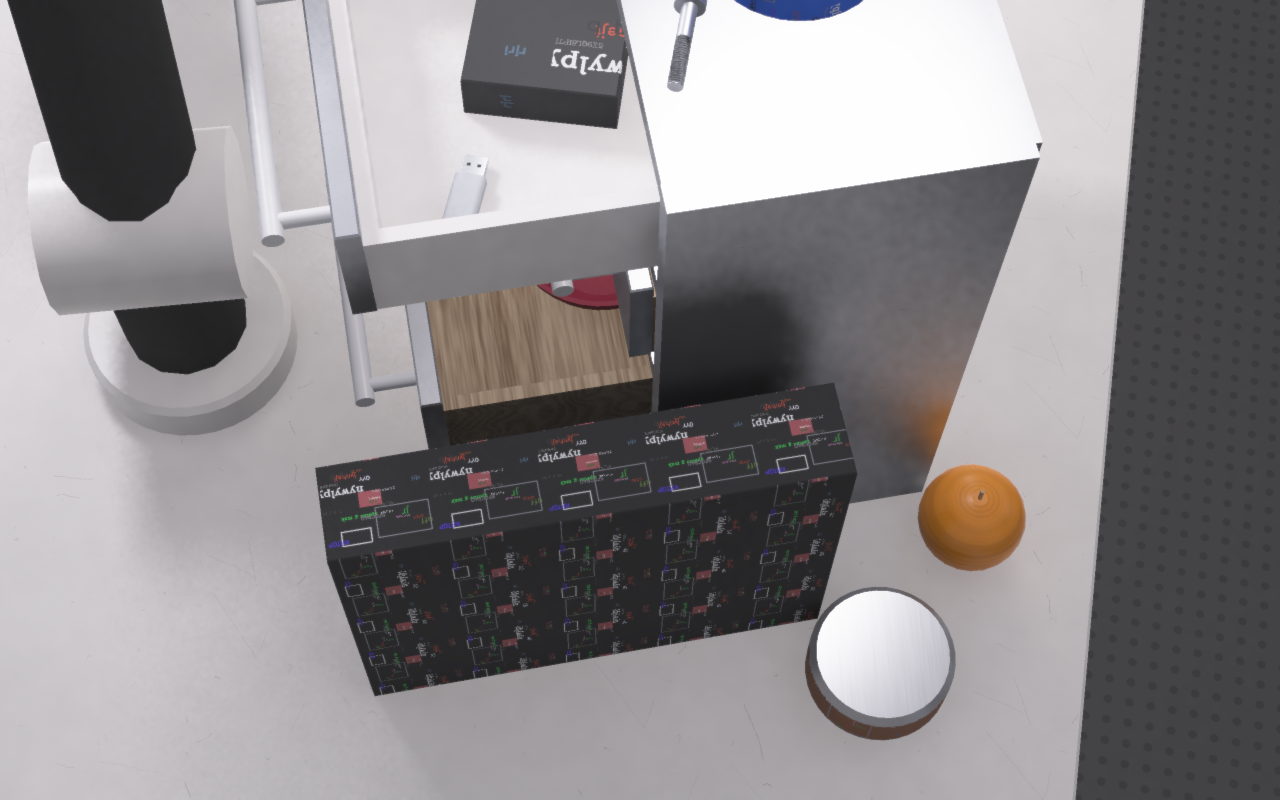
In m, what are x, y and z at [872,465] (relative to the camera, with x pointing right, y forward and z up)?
(0.138, 1.169, -0.039)

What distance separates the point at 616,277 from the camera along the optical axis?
40.82 inches

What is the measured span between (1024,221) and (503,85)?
0.469 m

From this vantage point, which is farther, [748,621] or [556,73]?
[748,621]

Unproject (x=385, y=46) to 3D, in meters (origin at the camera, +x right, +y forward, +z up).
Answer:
(-0.131, 1.012, 0.181)

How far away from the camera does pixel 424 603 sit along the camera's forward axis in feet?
3.410

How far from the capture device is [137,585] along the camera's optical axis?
3.897ft

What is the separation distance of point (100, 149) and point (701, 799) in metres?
0.492

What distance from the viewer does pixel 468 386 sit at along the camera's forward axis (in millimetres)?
1128

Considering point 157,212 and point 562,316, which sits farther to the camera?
point 562,316

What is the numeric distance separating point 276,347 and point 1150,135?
139.0cm

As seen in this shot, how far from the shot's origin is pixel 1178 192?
227.3 cm

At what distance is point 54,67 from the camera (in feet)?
3.283

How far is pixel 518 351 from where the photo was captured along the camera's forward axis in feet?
3.735

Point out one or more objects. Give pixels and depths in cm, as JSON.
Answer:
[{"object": "can", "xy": [879, 663], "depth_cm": 113.5}, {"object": "box", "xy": [588, 537], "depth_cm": 100.0}]

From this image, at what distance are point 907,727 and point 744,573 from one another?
0.139m

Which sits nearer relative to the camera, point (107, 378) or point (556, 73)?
point (556, 73)

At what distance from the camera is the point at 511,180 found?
0.978 m
